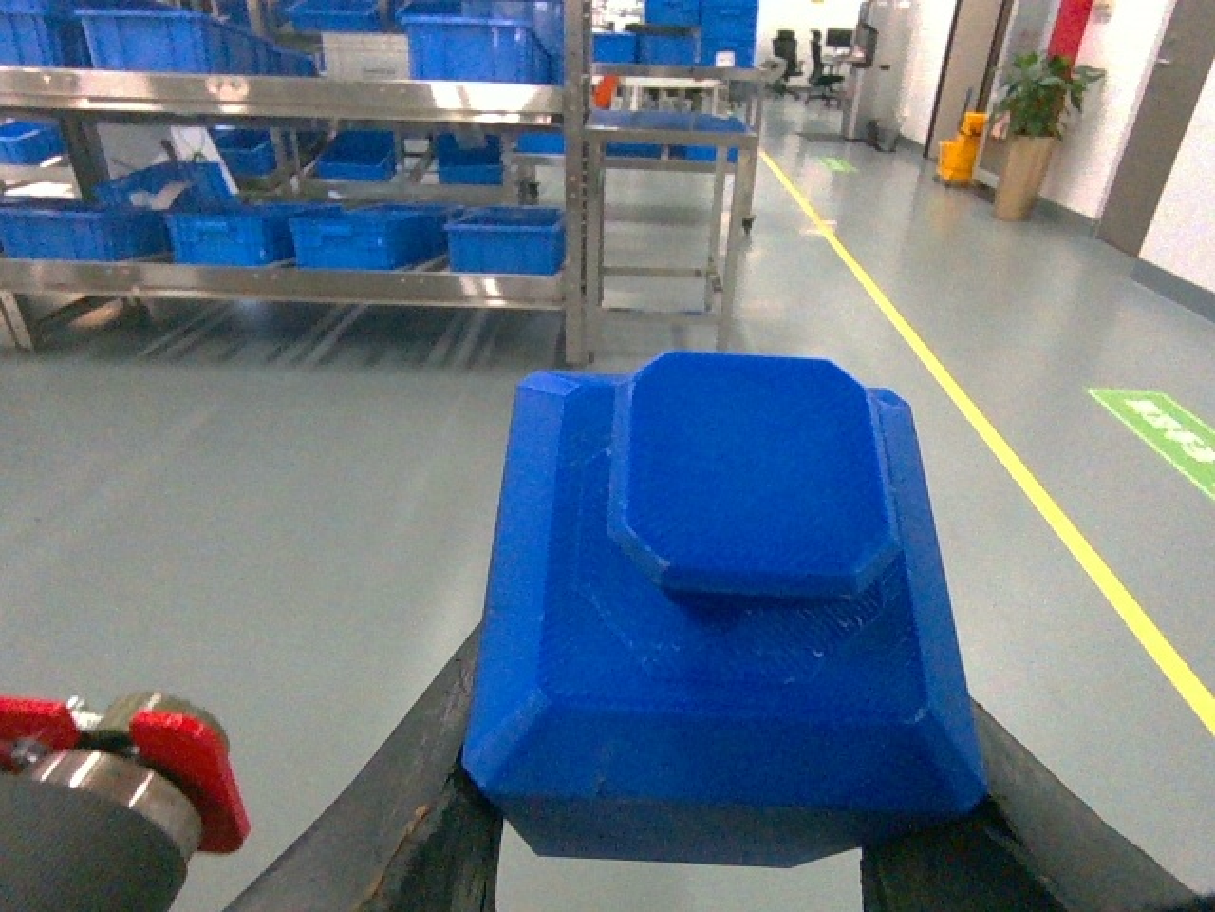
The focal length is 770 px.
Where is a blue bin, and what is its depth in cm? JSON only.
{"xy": [724, 683], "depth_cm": 6.5}
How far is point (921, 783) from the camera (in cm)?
6.6
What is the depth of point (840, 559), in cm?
6.1
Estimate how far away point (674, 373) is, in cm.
7.1
